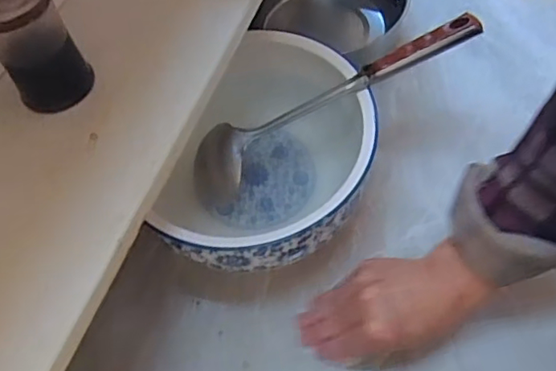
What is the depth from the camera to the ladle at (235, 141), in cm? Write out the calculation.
Edge pixels: (200, 201), (469, 12)
Actual span across the view ~ 34.0 cm
Span in the image = sqrt((469 - 200)**2 + (201 - 12)**2) = 329 px
Focal length ~ 570 px
Distance from the camera = focal length * actual span / span in the image = 570 * 34.0 / 329 = 58.9 cm
